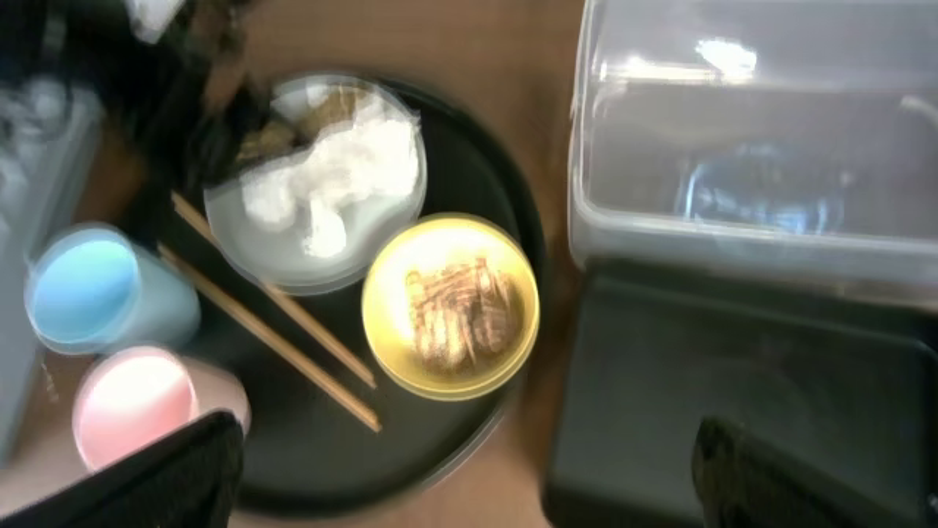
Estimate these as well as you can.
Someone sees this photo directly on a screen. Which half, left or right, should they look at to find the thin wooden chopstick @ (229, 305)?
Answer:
left
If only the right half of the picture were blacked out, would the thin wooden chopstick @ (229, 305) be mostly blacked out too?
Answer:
no
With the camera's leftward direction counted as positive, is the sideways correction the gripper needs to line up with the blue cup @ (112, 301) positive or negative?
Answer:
positive
